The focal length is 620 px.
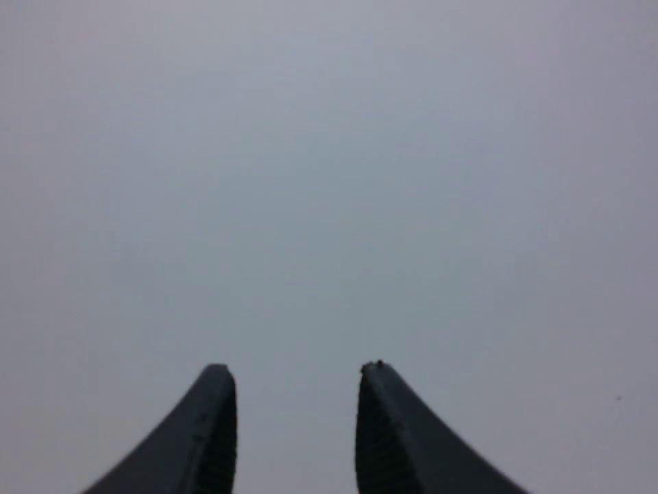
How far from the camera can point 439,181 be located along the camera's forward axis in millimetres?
335

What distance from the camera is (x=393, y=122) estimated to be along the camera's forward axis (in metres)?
0.34

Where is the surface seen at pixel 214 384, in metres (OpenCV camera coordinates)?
(-0.019, 0.023, 0.103)

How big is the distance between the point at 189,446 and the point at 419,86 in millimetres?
286

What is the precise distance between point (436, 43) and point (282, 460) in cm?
23.6

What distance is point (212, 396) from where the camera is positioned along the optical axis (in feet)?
0.32

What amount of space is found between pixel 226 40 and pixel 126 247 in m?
0.12

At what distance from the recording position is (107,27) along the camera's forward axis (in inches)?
12.98

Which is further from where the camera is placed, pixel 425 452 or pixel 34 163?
pixel 34 163

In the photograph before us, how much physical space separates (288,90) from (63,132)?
0.404 feet

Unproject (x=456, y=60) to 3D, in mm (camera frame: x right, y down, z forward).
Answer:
(68, -100, 338)

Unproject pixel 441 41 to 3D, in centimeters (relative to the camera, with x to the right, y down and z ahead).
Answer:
(6.0, -11.0, 33.9)

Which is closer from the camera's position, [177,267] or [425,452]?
[425,452]

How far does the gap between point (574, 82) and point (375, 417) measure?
0.29 metres

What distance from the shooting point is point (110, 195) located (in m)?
0.33

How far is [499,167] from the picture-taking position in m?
0.34

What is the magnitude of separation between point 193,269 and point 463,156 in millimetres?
156

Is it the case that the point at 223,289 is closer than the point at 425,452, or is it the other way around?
the point at 425,452

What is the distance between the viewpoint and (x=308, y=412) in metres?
0.32

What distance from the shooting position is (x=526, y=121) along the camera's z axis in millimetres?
339

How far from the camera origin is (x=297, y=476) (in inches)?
12.65
